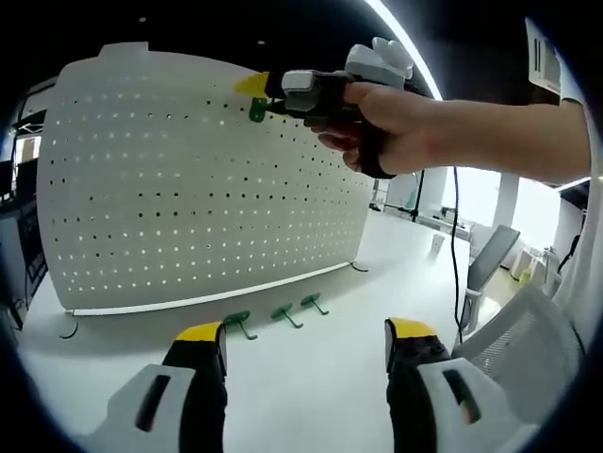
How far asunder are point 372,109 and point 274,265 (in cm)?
31.6

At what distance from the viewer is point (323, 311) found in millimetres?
333

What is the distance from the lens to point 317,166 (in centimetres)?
37.0

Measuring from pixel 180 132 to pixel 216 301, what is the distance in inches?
10.66

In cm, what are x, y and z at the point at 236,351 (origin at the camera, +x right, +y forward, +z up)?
(-8.8, 21.7, -15.8)

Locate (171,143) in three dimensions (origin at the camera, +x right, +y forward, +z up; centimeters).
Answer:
(-16.8, 19.5, 11.0)

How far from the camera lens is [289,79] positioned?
0.490 ft

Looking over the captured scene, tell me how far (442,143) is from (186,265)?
0.340 meters

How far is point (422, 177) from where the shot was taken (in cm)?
186.7

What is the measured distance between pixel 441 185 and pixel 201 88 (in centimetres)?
550.2

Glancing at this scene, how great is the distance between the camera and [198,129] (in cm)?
21.2

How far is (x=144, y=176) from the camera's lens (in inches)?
7.26

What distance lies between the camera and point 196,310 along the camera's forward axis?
269mm

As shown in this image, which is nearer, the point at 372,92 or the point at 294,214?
the point at 372,92

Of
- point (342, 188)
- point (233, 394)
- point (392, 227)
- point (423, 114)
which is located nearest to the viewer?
point (423, 114)

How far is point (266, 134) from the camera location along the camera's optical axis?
279 millimetres

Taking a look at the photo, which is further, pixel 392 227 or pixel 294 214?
pixel 392 227

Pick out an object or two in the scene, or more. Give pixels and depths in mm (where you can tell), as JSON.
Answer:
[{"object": "green hook", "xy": [257, 110], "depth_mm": 253}, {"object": "white table", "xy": [312, 377], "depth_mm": 198}, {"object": "office chair", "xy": [490, 260]}, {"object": "white pegboard mounting plate", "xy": [188, 188], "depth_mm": 232}]
